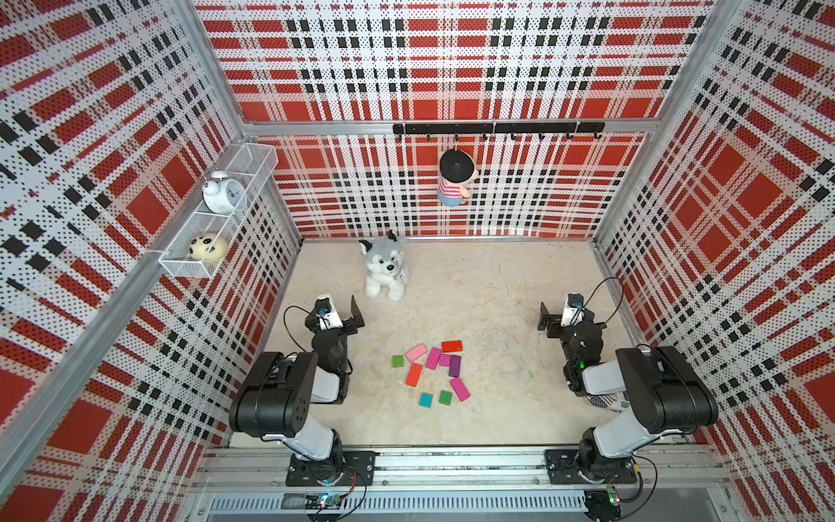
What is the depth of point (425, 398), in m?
0.862
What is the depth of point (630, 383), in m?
0.508
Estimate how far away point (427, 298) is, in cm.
107.7
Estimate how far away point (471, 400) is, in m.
0.852
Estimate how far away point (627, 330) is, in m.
1.012
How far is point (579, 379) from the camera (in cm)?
70.7
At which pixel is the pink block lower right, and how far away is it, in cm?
(458, 385), 87.7 cm
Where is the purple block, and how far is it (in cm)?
(454, 368), 91.3 cm
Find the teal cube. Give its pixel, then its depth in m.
(426, 399), 0.863 m
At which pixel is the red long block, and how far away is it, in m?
(415, 370), 0.899 m
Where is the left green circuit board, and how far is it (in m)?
(327, 501), 0.701 m
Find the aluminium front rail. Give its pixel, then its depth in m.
(481, 485), 0.746 m
